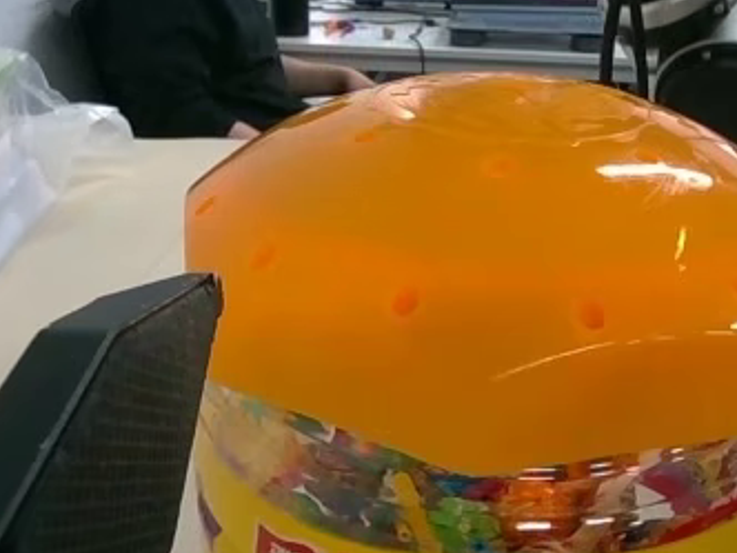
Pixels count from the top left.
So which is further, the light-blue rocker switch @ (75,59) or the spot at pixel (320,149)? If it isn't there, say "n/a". n/a
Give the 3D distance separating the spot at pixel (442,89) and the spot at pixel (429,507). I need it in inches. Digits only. 3.1
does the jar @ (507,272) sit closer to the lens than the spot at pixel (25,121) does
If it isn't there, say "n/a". Yes
